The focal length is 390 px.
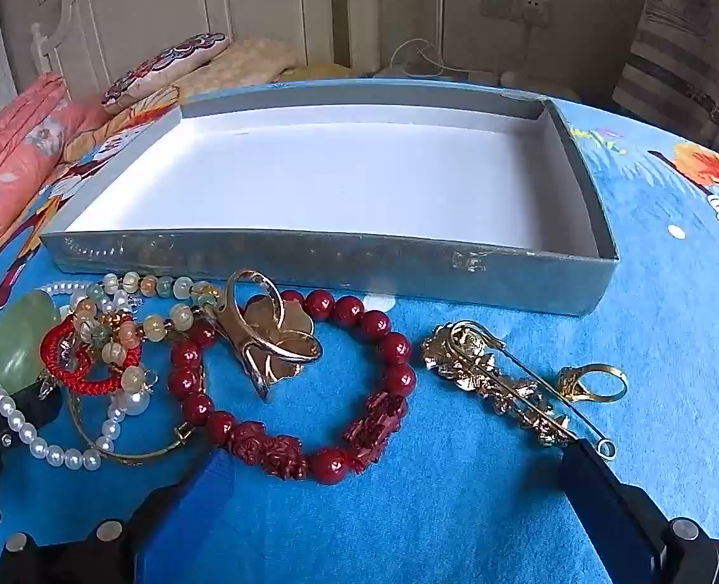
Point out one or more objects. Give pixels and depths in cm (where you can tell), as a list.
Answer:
- gold brooch pin [497, 387]: 11.8 cm
- empty grey box [333, 275]: 14.9 cm
- gold ring [595, 379]
- dark red bead bracelet [295, 385]

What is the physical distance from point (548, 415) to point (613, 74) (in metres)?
1.080

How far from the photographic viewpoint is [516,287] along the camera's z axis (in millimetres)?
134

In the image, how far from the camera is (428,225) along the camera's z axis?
178 millimetres

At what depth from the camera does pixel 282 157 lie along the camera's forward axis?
24.0 centimetres

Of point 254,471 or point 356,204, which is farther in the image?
point 356,204

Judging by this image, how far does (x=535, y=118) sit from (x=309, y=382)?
0.229 m

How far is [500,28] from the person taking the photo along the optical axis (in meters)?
0.788

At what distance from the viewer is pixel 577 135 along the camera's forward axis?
0.259 m

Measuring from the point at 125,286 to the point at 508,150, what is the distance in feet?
0.765

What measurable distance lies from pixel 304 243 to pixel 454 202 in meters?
0.088

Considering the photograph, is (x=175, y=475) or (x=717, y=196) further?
(x=717, y=196)

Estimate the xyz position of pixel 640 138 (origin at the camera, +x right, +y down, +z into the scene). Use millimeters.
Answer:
(246, -150, 267)

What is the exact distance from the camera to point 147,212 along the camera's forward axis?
0.219 m

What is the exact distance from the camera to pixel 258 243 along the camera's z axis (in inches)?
5.66

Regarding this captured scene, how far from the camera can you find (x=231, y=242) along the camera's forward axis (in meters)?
0.146

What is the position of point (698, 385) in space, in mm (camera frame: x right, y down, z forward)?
(136, 33, 110)

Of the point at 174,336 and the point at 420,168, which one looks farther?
the point at 420,168
